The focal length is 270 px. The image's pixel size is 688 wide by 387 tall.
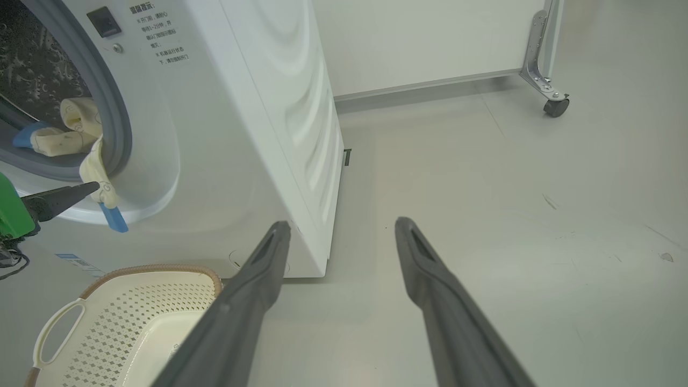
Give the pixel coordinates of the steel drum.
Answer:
(37, 70)

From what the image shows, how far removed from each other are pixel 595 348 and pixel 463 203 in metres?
0.31

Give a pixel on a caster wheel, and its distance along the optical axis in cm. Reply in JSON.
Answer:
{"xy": [556, 106], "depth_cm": 69.9}

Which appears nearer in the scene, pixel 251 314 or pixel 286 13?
pixel 251 314

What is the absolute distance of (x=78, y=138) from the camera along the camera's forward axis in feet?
1.25

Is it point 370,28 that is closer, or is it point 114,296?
point 114,296

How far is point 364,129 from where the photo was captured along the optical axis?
844 millimetres

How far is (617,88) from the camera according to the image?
0.74 metres

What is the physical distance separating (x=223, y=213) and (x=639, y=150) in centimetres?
88.2

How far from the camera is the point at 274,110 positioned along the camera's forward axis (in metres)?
0.33

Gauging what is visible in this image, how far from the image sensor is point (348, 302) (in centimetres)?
48.6

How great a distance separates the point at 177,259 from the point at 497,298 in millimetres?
576

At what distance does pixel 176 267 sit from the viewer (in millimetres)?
435

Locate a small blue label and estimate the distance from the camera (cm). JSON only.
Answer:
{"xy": [80, 264], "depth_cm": 55.2}

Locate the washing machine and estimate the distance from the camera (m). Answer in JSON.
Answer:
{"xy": [258, 107], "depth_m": 0.290}

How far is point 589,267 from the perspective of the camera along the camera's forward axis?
44.1cm

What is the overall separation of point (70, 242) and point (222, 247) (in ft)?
1.02

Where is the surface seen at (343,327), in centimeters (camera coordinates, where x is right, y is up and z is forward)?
(-0.1, -23.3, 45.8)

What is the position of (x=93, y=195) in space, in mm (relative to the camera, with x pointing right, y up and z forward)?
(-326, -4, 334)

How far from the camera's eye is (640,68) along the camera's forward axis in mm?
786

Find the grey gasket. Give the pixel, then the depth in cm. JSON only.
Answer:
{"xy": [121, 124], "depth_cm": 29.8}

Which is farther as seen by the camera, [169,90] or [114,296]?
[114,296]
